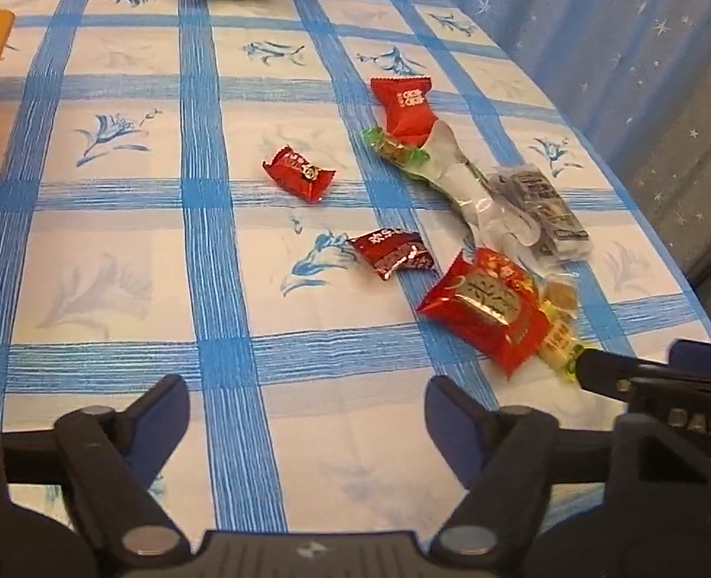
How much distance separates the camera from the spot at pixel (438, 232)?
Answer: 34.3 cm
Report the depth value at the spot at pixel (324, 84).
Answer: 40.9 cm
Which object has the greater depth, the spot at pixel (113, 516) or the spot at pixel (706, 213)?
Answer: the spot at pixel (706, 213)
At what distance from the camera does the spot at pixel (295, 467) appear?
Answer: 22.6 cm
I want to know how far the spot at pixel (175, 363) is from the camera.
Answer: 23.9 cm
